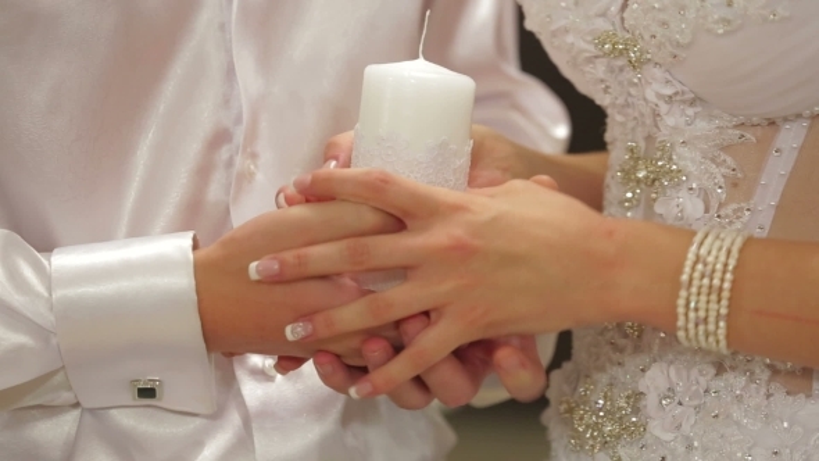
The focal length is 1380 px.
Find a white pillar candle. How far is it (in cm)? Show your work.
Location: (414, 129)
Endpoints: (392, 285), (428, 13)
Span in pixels = √((428 − 392)² + (285 − 13)²) = 274 px
Actual span ≈ 13.8 cm
Depth = focal length × actual span ÷ span in pixels = 1380 × 13.8 ÷ 274 = 69.5 cm
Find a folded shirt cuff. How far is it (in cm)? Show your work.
Location: (132, 324)
Endpoints: (95, 243), (175, 410)
Span in pixels = √((175 − 95)² + (410 − 243)²) = 185 px
Actual span ≈ 9.7 cm
Depth = focal length × actual span ÷ span in pixels = 1380 × 9.7 ÷ 185 = 72.4 cm
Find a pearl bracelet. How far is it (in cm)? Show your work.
Location: (707, 289)
Endpoints: (697, 346), (718, 231)
Span in pixels = √((718 − 697)² + (346 − 231)²) = 117 px
Actual span ≈ 5.9 cm
Depth = focal length × actual span ÷ span in pixels = 1380 × 5.9 ÷ 117 = 69.6 cm
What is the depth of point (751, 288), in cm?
68.8
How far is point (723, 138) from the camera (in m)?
0.742
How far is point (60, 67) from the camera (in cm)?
74.9
